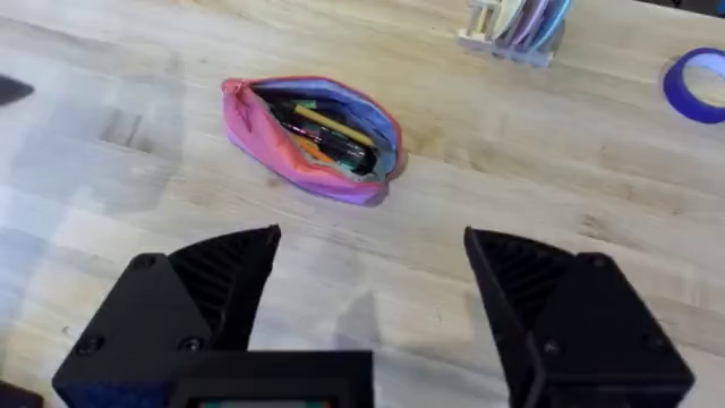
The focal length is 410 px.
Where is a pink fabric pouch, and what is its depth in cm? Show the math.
Position in the image: (257, 134)
Endpoints: (222, 89), (397, 171)
Apparent size = sqrt((397 - 222)**2 + (171 - 89)**2) = 193 px
True size ~ 21.6 cm
Distance = focal length * true size / apparent size = 410 * 21.6 / 193 = 45.9 cm
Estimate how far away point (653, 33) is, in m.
0.565
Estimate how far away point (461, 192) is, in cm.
50.0
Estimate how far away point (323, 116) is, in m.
0.496
